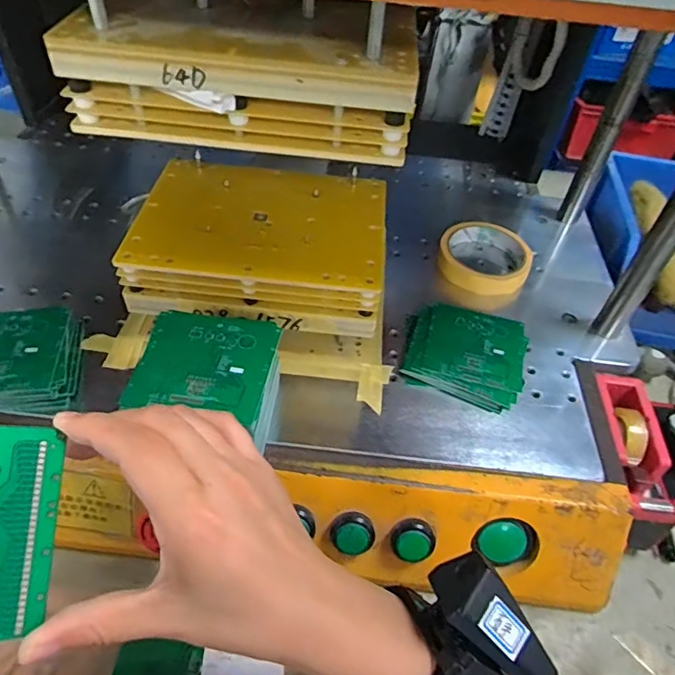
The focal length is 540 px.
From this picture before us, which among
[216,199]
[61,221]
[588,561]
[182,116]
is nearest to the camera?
[182,116]

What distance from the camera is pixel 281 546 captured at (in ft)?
0.768

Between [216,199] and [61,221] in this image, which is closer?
[216,199]

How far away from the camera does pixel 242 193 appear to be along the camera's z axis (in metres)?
0.454

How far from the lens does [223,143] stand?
12.53 inches

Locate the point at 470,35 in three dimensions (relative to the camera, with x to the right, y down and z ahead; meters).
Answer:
(0.199, -0.452, 0.801)

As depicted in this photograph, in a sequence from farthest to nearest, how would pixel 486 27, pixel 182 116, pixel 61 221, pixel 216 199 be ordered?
pixel 486 27, pixel 61 221, pixel 216 199, pixel 182 116

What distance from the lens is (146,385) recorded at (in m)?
0.335

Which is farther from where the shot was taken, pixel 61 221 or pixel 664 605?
pixel 61 221

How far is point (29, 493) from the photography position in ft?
0.738

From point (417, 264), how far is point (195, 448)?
361 millimetres

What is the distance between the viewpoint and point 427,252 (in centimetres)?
55.4

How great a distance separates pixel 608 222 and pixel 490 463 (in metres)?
0.364

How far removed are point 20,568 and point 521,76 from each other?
710mm

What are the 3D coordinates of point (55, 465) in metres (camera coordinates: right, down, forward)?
(-0.122, 0.056, 0.232)

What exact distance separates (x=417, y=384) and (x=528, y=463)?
0.102 metres

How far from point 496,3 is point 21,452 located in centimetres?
27.9

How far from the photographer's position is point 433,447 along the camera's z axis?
0.398m

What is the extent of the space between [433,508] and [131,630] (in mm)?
223

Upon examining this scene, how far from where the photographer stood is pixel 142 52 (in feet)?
0.934

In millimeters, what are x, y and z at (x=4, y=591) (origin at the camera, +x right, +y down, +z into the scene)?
(-132, 101, 213)

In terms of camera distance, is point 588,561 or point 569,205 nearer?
point 588,561

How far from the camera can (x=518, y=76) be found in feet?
2.189
